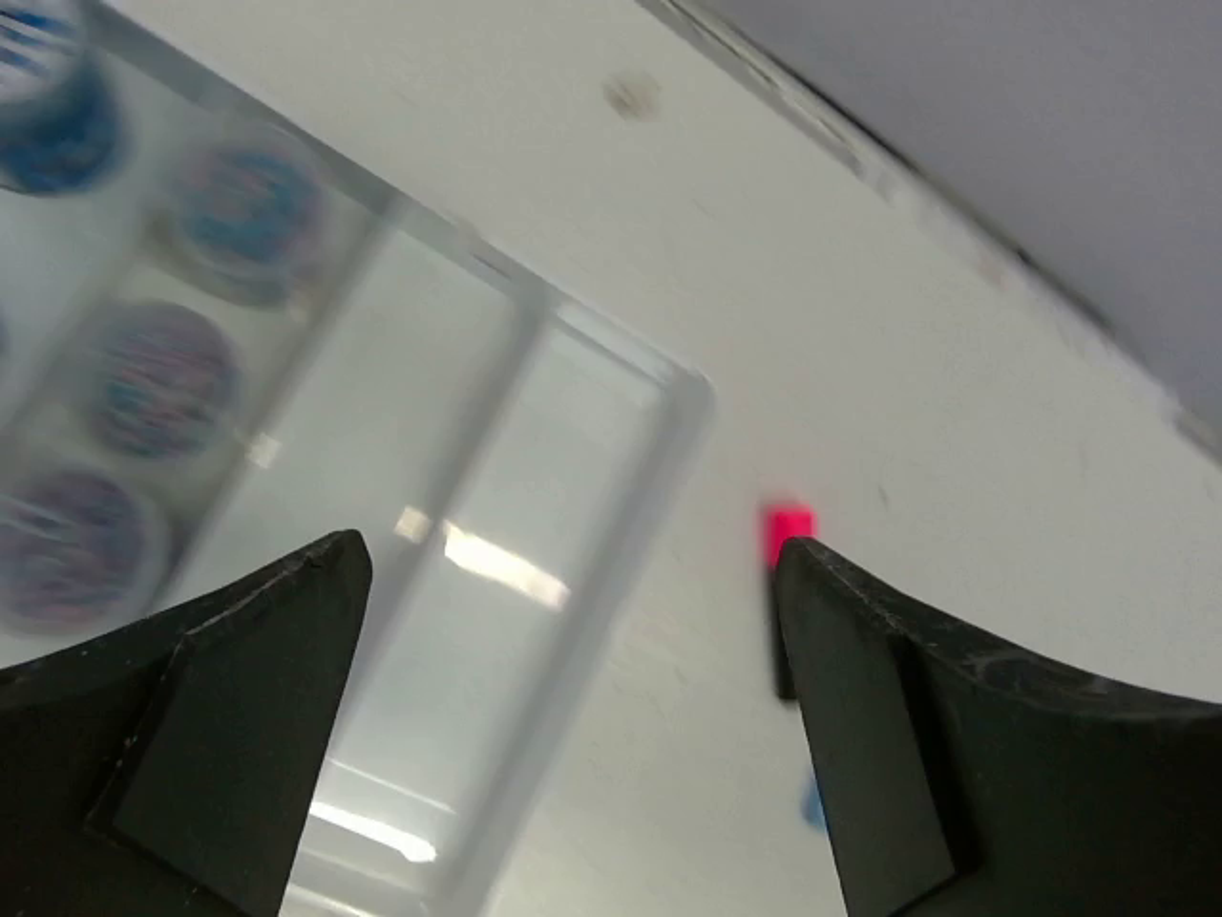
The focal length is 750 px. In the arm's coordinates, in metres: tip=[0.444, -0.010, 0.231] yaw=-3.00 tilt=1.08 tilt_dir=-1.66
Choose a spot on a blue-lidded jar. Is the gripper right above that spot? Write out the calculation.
Blue-lidded jar: pixel (62, 132)
Spot straight below the gripper: (404, 563)
Error right in the image ≈ -0.131 m
Error up in the image ≈ 0.144 m
Image right, in the arm's axes = (cos(yaw), sin(yaw)) = (cos(-3.00), sin(-3.00)) = (-0.990, -0.141)
Image up, in the arm's axes = (-sin(yaw), cos(yaw)) = (0.141, -0.990)
Move = error right · image right + error up · image up = -0.131 · (-0.990, -0.141) + 0.144 · (0.141, -0.990) = (0.150, -0.124) m
Target = tip + move = (0.444, -0.010) + (0.150, -0.124) = (0.594, -0.134) m
Length of the move = √(0.150² + (-0.124)²) = 0.195 m
Lined up (within 0.02 m)? 0.195 ≥ 0.02, so no
